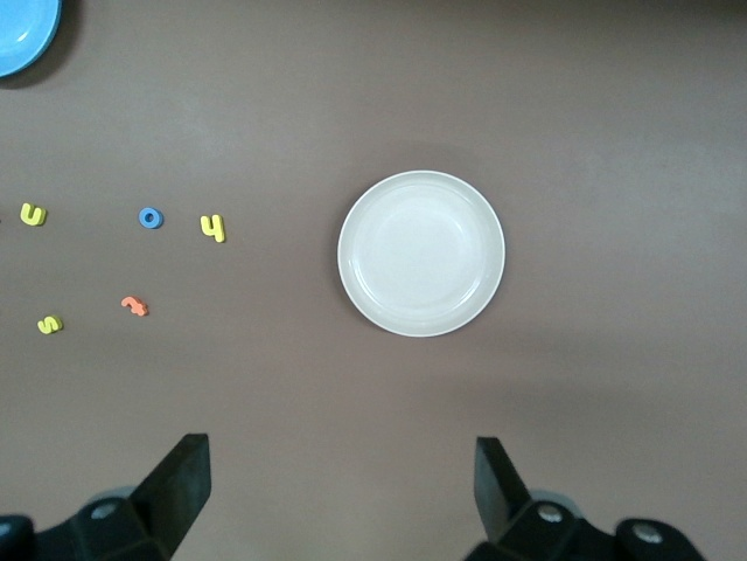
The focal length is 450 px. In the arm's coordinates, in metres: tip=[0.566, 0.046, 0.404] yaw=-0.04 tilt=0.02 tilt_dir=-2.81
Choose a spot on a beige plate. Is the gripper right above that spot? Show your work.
Beige plate: at (421, 254)
Spot straight below the gripper: (371, 290)
Offset right in the picture ≈ 0.062 m
Offset up in the picture ≈ 0.044 m
Picture right, in the arm's axes = (cos(yaw), sin(yaw)) = (cos(-0.04), sin(-0.04)) = (0.999, -0.040)
Picture up, in the arm's axes = (-sin(yaw), cos(yaw)) = (0.040, 0.999)
Move = offset right * picture right + offset up * picture up = 0.062 * (0.999, -0.040) + 0.044 * (0.040, 0.999) = (0.064, 0.041) m
Target = tip + move = (0.566, 0.046) + (0.064, 0.041) = (0.630, 0.087) m
Distance to move = sqrt(0.064^2 + 0.041^2) = 0.076 m
Lined up (within 0.02 m)? 0.076 >= 0.02, so no
